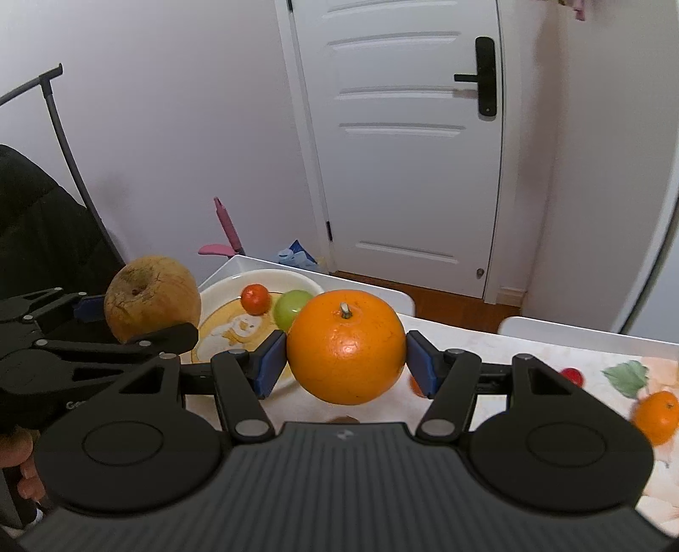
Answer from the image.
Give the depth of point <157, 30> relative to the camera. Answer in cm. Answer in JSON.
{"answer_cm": 58.1}
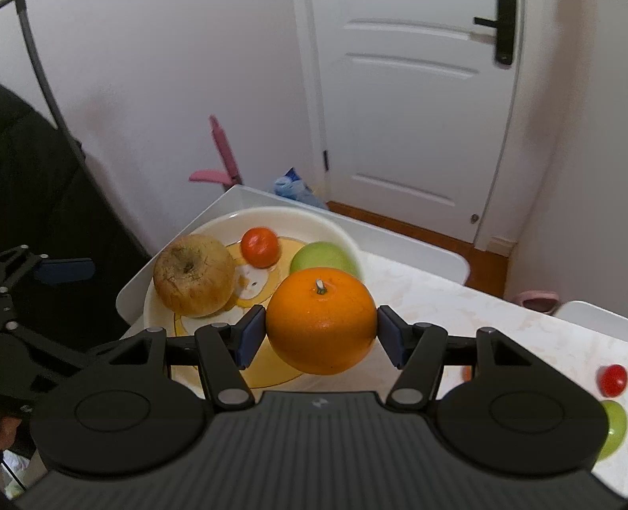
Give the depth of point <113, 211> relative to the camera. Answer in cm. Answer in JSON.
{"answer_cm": 43.3}
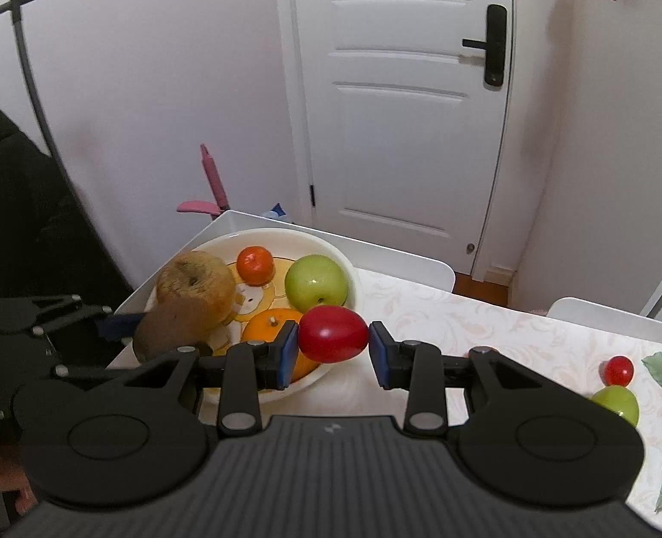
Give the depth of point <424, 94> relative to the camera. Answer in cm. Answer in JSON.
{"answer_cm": 93.1}
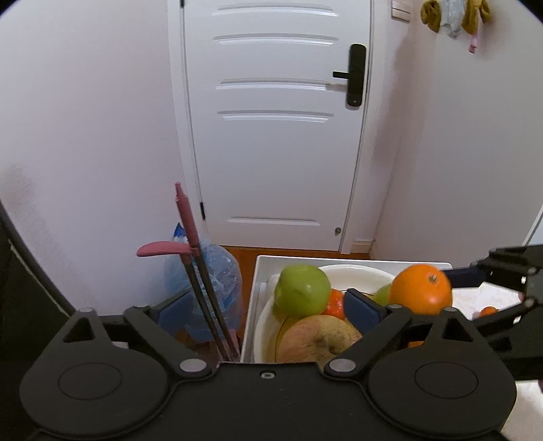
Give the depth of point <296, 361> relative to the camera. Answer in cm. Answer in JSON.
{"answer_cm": 16.7}
